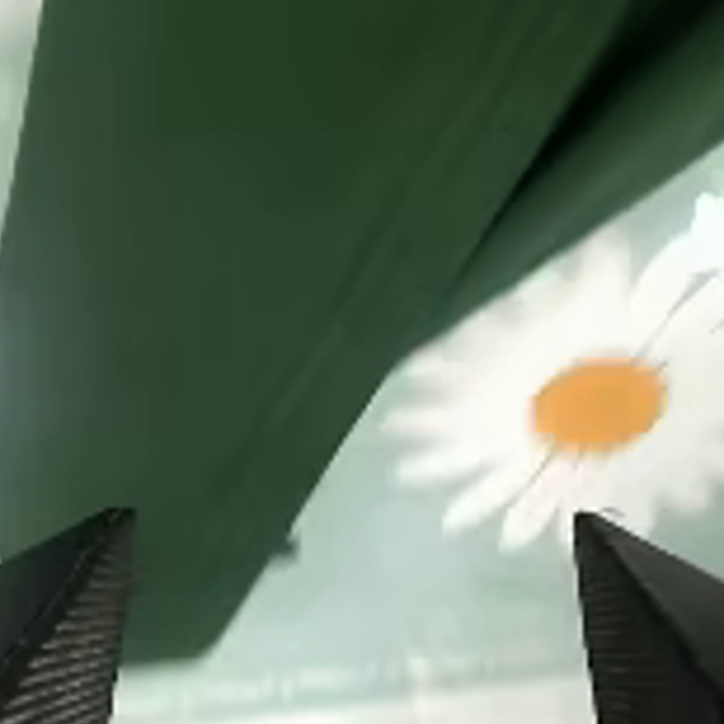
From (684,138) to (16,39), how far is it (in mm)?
149

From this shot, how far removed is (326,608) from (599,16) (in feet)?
0.663

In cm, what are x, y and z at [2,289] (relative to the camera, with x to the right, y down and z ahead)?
(-8.5, -1.7, 26.7)

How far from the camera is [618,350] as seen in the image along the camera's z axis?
30.1 cm

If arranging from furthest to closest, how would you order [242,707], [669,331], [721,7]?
[242,707] > [669,331] > [721,7]

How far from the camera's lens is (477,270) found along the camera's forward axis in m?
0.279

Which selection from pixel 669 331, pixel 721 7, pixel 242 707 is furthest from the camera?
pixel 242 707

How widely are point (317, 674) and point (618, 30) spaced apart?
0.768ft

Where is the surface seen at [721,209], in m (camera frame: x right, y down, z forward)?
(0.088, -0.037, 0.276)

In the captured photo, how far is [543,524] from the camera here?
1.123 feet

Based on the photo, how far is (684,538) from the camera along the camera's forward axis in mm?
356

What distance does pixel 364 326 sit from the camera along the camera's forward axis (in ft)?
0.924

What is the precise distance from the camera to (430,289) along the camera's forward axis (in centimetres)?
27.7

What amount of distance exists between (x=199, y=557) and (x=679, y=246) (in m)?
0.163

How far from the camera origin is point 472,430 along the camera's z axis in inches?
12.34

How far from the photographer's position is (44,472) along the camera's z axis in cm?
30.3

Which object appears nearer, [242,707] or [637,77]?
[637,77]

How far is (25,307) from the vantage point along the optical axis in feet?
0.885

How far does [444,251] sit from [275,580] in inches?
5.10

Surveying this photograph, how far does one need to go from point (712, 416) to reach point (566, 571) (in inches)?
2.84

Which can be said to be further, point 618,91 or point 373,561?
point 373,561

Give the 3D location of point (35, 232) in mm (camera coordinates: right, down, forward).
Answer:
(-74, -29, 257)

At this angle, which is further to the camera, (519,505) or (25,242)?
(519,505)
